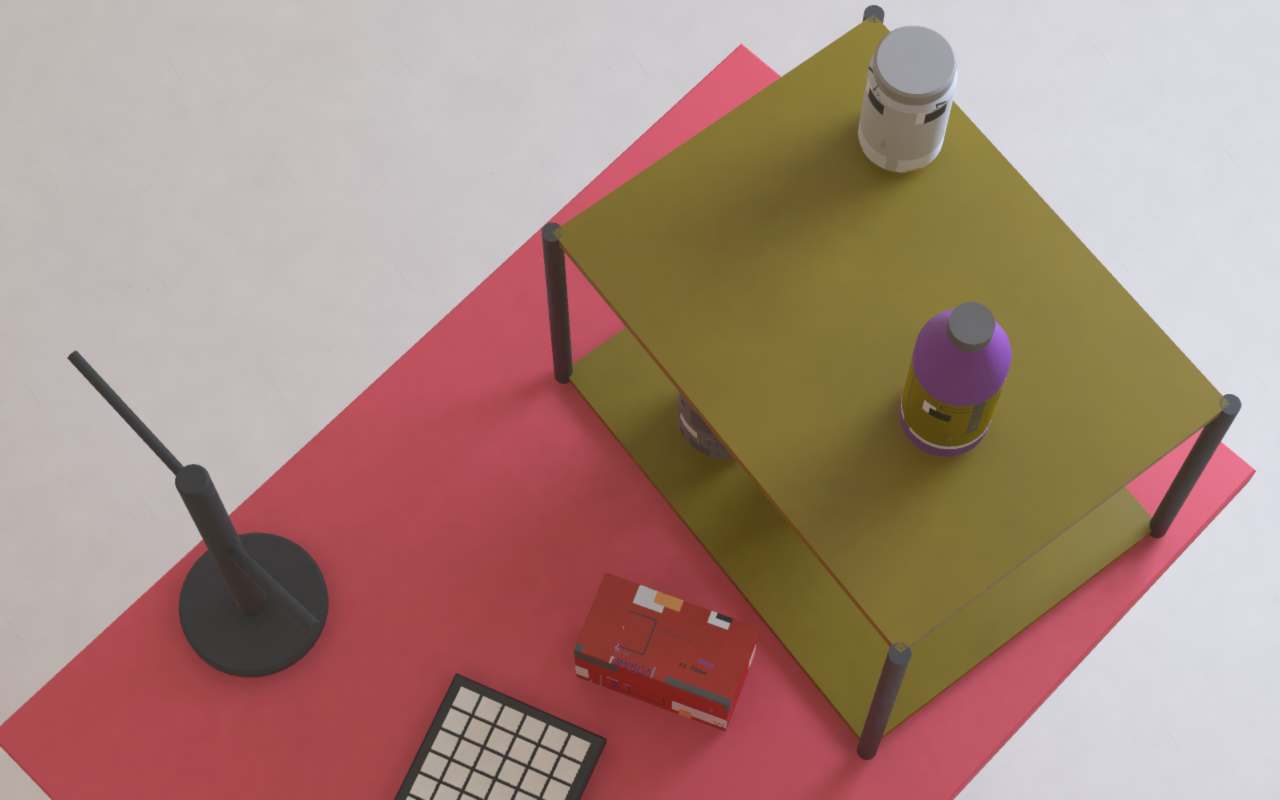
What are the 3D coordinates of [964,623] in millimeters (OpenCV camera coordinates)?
(257, 177, 1960)

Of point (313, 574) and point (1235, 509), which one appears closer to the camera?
point (313, 574)

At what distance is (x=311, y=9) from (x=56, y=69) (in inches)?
13.44

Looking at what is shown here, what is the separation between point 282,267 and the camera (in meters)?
3.128

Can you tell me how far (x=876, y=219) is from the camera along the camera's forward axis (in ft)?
5.912

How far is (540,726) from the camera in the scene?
6.306 ft

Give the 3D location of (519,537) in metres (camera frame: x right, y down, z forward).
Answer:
(-0.097, 0.111, 1.998)

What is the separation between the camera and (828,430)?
174.0 cm

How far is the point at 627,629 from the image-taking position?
188.9cm

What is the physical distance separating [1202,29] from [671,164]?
163.5cm

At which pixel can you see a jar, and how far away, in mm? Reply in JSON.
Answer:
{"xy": [907, 98], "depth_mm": 1713}

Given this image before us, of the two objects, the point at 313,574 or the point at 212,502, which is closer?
the point at 212,502

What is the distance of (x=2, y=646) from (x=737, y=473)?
50.31 inches

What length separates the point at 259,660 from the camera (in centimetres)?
194.6

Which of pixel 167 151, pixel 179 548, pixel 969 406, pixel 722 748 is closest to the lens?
pixel 969 406

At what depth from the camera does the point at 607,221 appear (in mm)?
1802

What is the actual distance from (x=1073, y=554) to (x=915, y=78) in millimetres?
464

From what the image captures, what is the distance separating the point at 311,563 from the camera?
6.481ft
